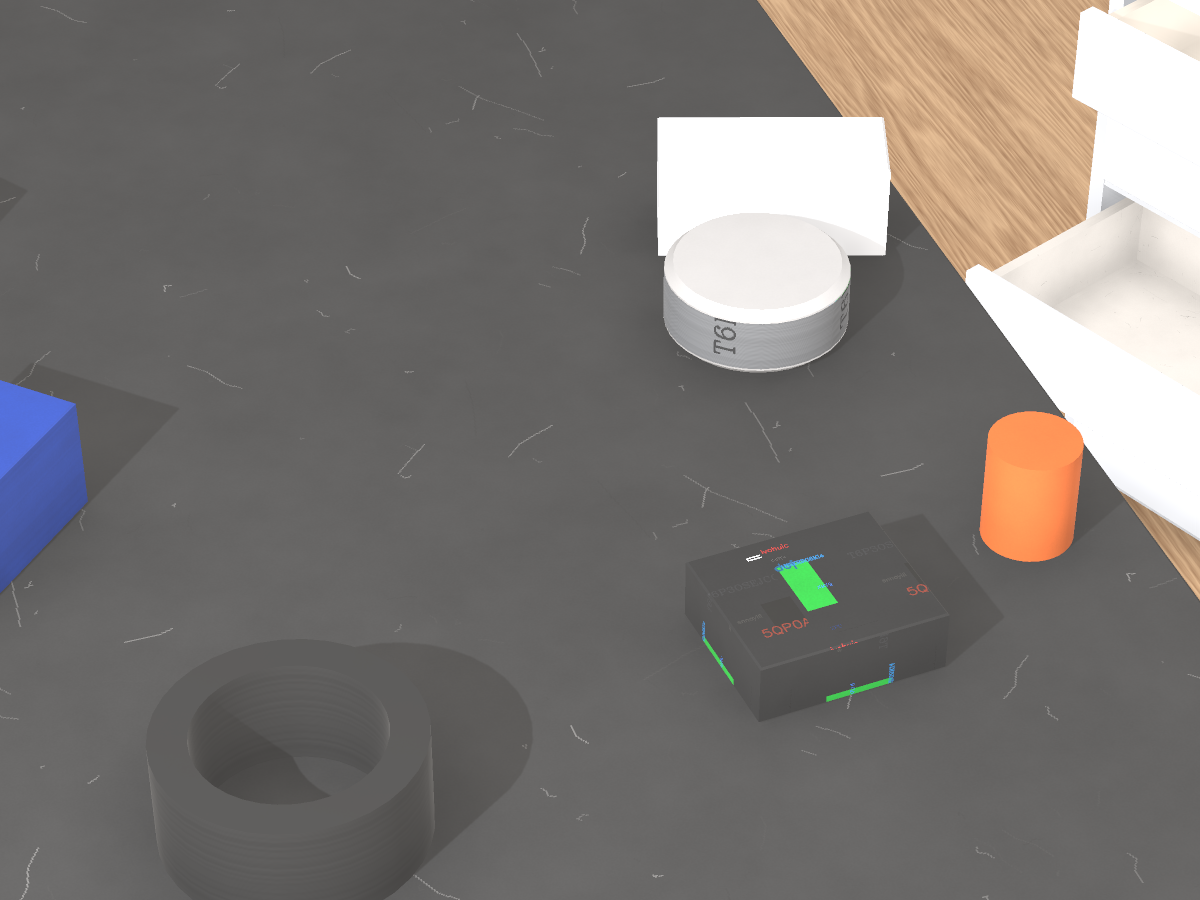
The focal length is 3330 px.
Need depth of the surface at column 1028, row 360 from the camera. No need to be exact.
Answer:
2.3 metres
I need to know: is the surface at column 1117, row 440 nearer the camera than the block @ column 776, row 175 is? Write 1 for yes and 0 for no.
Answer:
0
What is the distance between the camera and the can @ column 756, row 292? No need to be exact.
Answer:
1.5 metres
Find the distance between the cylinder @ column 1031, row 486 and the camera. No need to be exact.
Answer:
1.4 metres
